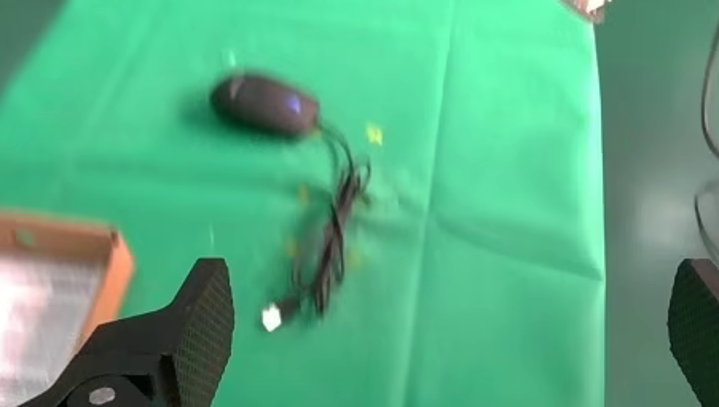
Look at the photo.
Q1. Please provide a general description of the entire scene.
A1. A dark computer mouse with a bundled cable lies on a surface covered with green material, and part of an orange-brown container is visible at the left. Dark gripper fingers appear at the lower left and lower right, and a loose cable is seen against a grey-green background at the right. The image is somewhat blurred.

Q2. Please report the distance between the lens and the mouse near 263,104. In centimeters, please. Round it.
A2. 61

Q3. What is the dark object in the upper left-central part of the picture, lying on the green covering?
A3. It is a dark, wired computer mouse.

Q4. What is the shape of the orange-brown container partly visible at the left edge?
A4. Apparently rectangular

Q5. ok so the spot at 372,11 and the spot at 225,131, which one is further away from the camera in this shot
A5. spot at 372,11

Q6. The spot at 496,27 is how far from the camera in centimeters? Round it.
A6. 73

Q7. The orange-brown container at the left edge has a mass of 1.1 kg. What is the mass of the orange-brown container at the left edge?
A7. 1.1 kg

